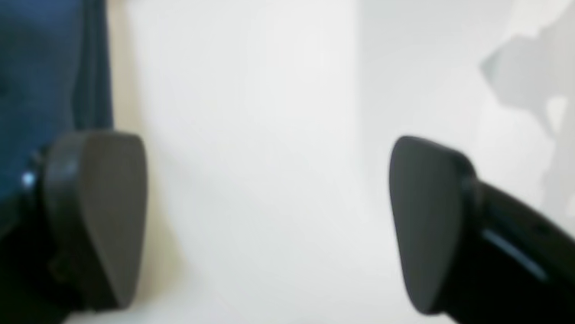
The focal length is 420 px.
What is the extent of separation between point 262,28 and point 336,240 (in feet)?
0.40

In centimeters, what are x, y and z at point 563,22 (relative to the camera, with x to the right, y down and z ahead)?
(18.9, -9.5, 30.5)

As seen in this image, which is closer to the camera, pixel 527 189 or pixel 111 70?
pixel 111 70

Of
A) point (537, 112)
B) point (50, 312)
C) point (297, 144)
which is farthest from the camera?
point (537, 112)

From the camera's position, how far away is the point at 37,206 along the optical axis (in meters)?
0.07

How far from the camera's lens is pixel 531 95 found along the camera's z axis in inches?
11.07

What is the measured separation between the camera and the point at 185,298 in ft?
0.63

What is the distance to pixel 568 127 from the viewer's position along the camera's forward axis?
28.2 centimetres

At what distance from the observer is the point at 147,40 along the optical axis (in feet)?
0.72

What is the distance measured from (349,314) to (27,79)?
194mm

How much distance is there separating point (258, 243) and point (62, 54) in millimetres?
132

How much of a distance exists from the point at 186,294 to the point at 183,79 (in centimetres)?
10.9

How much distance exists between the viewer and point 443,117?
258mm

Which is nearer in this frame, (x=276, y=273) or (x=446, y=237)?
(x=446, y=237)

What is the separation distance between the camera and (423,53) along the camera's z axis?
0.873ft

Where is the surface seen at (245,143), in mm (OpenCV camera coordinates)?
(-22, -9, 220)

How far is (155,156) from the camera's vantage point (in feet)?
0.67

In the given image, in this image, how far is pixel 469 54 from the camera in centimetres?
27.5

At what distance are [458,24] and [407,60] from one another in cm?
4.8

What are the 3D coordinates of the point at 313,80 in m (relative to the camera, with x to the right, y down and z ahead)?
(0.014, -0.045, 0.240)

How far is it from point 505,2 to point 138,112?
249 millimetres

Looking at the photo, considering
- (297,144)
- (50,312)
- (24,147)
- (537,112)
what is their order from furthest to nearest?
(537,112) > (297,144) > (24,147) > (50,312)

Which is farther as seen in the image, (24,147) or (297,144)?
(297,144)
